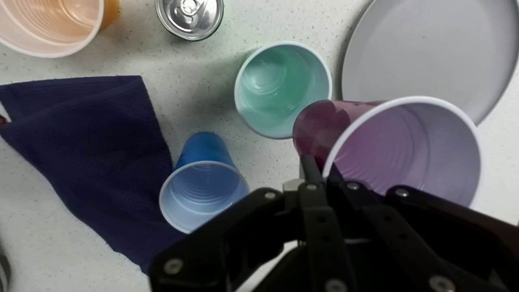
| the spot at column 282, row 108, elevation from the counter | 4 centimeters |
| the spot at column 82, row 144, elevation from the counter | 2 centimeters |
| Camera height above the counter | 37 centimeters |
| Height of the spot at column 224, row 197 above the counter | 8 centimeters |
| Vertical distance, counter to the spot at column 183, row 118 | 0 centimeters |
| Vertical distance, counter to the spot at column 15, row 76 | 0 centimeters |
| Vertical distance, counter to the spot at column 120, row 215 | 3 centimeters |
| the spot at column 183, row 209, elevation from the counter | 10 centimeters |
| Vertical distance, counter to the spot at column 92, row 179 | 3 centimeters |
